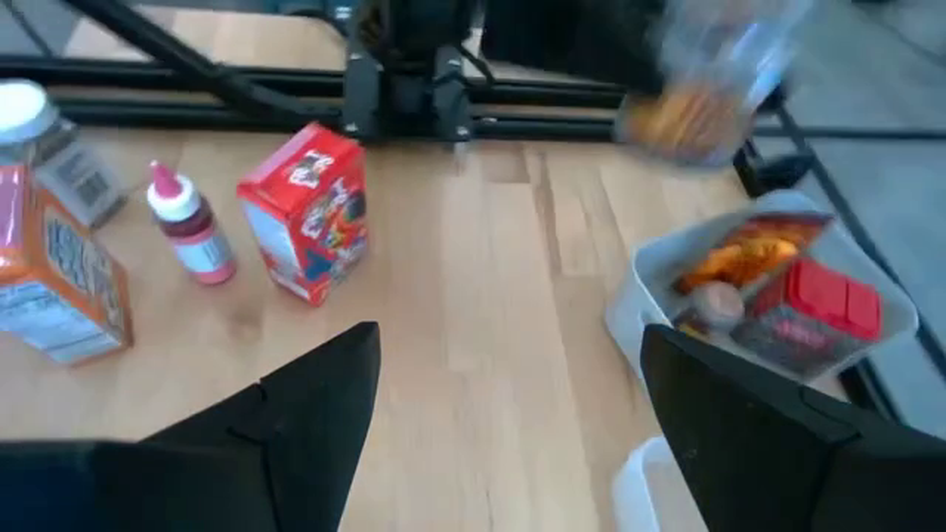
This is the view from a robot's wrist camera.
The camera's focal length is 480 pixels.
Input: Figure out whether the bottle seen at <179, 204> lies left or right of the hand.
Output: Left, no doubt.
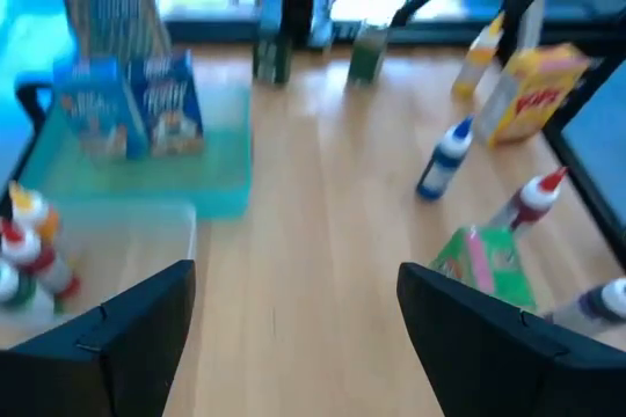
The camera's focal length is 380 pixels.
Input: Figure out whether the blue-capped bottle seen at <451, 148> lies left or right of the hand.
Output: Right, no doubt.
